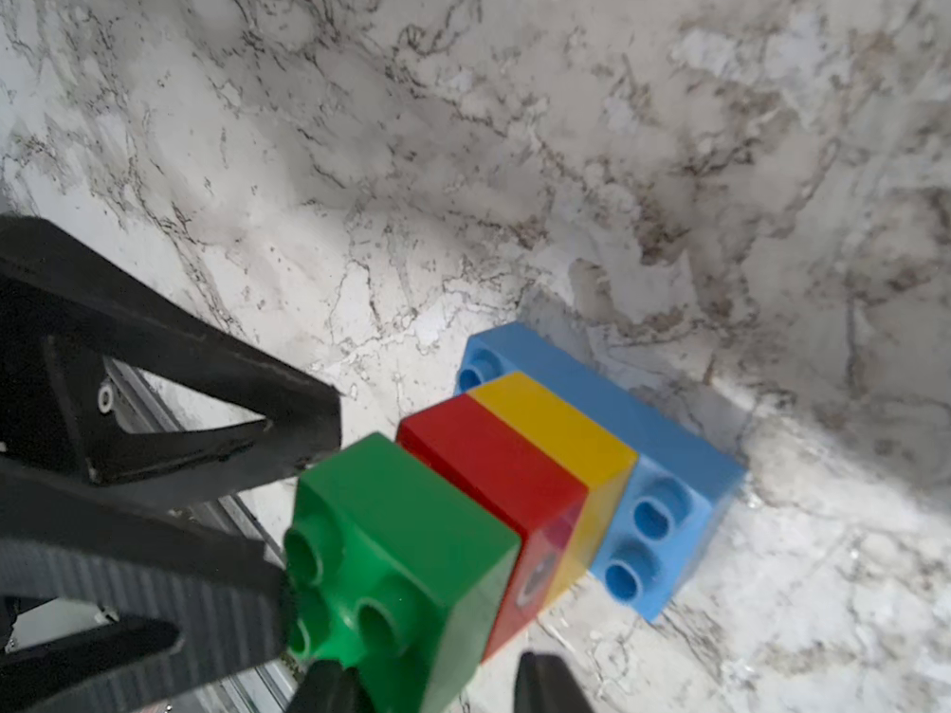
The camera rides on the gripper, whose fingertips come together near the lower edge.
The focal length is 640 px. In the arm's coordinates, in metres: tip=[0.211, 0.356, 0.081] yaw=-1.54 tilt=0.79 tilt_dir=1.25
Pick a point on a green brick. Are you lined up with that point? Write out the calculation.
Green brick: pixel (411, 561)
Where the gripper would land, going straight down: (479, 654)
Gap right in the picture ≈ -0.002 m
Gap up in the picture ≈ 0.019 m
Picture right, in the arm's axes = (cos(yaw), sin(yaw)) = (cos(-1.54), sin(-1.54)) = (0.031, -1.000)
Picture up, in the arm's axes = (-sin(yaw), cos(yaw)) = (1.000, 0.031)
Move = gap right × picture right + gap up × picture up = -0.002 × (0.031, -1.000) + 0.019 × (1.000, 0.031) = (0.019, 0.003) m
Target = tip + move = (0.211, 0.356) + (0.019, 0.003) = (0.230, 0.359) m
Distance to move = √(0.019² + 0.003²) = 0.019 m
Lined up (within 0.02 m)? 0.019 < 0.02, so yes
